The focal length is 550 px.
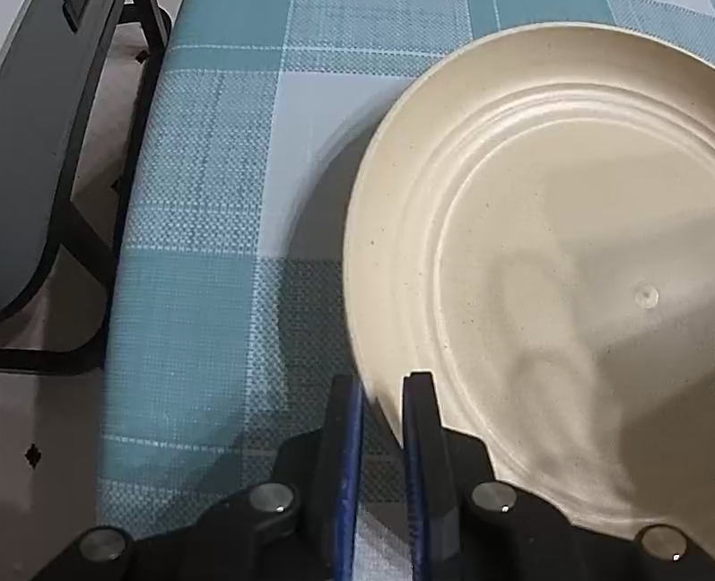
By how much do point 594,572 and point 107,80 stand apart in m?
0.846

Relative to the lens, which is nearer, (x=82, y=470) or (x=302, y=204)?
(x=302, y=204)

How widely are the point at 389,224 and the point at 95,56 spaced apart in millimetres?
475

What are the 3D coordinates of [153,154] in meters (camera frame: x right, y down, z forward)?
(-0.072, -0.046, 0.179)

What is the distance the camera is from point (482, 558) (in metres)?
0.074

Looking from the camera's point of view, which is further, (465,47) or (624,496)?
(465,47)

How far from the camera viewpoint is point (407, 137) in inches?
6.34

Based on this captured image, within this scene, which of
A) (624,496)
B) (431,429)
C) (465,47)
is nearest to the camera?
(431,429)

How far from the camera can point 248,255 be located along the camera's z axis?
0.551 feet

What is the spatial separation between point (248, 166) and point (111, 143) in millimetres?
606

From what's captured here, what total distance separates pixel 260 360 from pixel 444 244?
65mm

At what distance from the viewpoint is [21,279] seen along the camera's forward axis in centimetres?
38.2

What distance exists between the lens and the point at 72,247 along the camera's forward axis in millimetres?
482

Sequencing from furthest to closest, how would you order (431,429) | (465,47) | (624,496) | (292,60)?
(292,60)
(465,47)
(624,496)
(431,429)

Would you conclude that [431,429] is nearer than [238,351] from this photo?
Yes

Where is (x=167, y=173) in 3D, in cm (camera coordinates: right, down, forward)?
(-6.5, -3.9, 17.6)

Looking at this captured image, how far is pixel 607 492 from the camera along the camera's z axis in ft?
0.471

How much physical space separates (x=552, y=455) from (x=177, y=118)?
0.167 metres

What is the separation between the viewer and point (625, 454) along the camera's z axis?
0.147 metres

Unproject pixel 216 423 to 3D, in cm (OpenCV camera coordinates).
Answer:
(-4.0, 3.8, 15.0)

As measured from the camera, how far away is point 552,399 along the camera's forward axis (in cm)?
15.3

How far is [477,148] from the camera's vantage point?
175mm

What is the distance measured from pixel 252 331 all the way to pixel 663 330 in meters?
0.131
